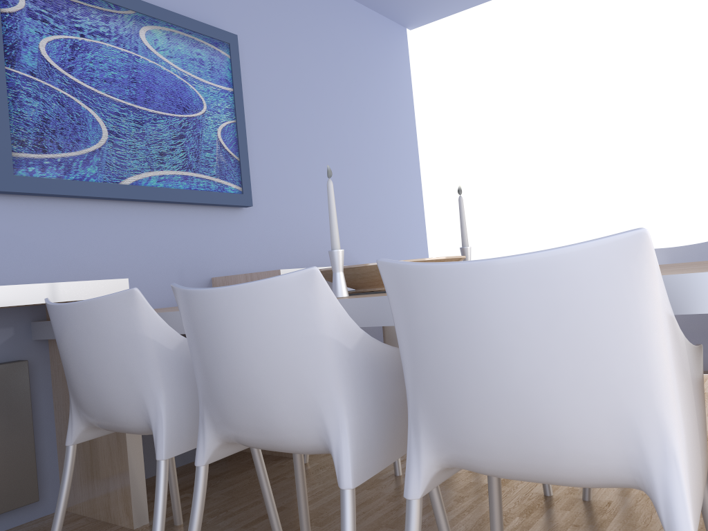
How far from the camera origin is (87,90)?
249cm

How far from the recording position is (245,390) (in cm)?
125

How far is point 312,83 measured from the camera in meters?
3.79

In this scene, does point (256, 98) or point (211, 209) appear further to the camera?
point (256, 98)

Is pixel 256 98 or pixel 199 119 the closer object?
pixel 199 119

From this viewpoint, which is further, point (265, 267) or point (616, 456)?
point (265, 267)

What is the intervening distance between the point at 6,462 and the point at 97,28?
5.67 ft

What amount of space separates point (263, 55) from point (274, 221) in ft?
3.09

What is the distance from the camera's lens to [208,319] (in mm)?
1267

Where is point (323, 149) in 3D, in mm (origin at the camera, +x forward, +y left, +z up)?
(3823, 188, 722)

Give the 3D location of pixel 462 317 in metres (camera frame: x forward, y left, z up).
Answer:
(0.93, -0.16, -0.08)

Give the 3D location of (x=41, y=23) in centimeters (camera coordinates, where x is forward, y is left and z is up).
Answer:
(236, 120, 93)

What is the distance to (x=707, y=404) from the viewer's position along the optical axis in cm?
299

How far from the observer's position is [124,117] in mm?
2613

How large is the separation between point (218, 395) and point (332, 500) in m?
1.01

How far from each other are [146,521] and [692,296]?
1.86m

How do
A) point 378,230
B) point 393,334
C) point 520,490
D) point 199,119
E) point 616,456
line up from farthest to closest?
point 378,230 > point 199,119 > point 393,334 > point 520,490 > point 616,456

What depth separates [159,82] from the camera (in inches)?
109

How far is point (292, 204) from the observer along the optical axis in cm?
354

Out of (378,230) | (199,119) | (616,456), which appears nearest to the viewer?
(616,456)

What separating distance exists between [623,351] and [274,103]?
296 centimetres

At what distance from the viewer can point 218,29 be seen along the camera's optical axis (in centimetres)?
310

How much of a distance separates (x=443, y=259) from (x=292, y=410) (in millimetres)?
729
